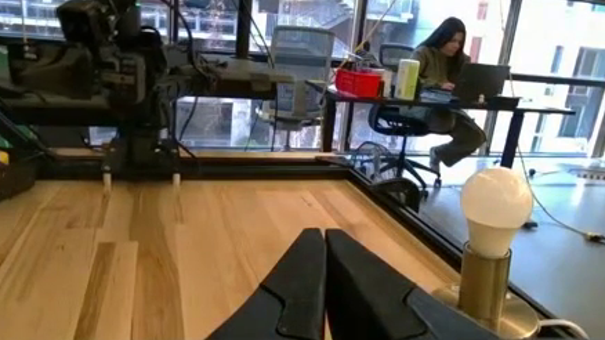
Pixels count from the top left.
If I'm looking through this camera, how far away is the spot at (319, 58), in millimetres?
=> 3249 millimetres
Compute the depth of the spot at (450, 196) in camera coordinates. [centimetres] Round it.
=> 359 centimetres
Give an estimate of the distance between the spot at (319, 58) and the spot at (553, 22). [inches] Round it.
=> 104 inches
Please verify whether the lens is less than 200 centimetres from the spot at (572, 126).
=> no
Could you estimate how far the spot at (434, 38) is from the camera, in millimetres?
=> 3182 millimetres
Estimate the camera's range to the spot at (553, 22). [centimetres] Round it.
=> 439 centimetres
